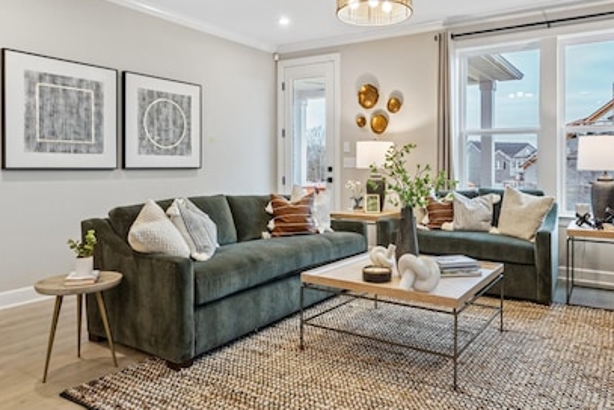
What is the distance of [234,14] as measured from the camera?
5120mm

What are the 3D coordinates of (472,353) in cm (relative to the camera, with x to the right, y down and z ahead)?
(92, 83, 271)

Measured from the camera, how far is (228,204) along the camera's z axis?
3922 mm

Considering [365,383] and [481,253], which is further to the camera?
[481,253]

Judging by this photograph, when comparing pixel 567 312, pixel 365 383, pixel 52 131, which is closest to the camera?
pixel 365 383

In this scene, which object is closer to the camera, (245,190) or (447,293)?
(447,293)

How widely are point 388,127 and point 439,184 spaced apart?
2.58 metres

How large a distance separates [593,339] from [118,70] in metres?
4.28

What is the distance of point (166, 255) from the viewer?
2.71 meters

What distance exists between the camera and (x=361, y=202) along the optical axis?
5.46 meters

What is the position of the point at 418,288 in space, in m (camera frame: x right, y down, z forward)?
(0.56, 0.42, 2.46)

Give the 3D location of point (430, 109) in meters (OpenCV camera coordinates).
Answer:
(1.29, -0.99, 5.23)

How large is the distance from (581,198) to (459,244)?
1463 mm

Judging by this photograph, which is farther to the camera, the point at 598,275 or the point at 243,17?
the point at 243,17

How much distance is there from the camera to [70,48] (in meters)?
4.29

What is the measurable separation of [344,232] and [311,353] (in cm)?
149

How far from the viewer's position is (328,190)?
5.99 meters

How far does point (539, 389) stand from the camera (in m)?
2.23

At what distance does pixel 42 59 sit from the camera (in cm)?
407

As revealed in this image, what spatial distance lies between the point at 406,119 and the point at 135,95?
269cm

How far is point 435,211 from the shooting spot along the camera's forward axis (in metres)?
4.48

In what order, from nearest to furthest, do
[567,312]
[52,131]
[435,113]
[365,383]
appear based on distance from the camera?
[365,383], [567,312], [52,131], [435,113]

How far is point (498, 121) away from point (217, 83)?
2965 millimetres
